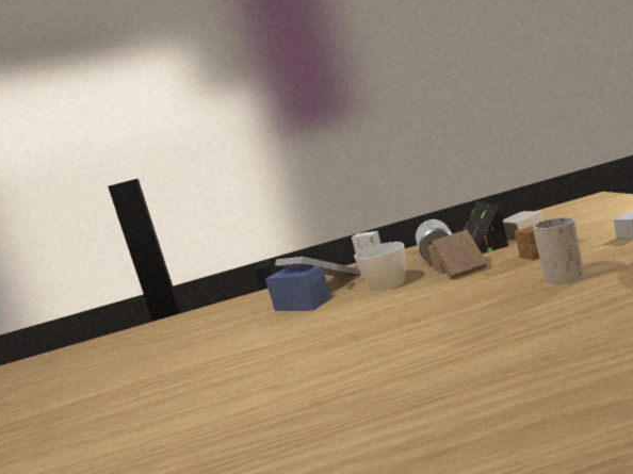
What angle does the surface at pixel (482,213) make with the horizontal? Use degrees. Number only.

49

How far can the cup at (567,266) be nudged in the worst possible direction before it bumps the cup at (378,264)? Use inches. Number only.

9.5

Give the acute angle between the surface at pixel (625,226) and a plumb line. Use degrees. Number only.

0

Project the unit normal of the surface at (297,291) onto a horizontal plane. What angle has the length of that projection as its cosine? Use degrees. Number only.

0

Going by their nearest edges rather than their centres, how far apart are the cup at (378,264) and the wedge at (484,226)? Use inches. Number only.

5.8

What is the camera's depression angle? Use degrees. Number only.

9

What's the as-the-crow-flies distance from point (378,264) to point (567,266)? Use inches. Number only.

12.3

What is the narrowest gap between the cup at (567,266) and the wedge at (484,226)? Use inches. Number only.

8.4

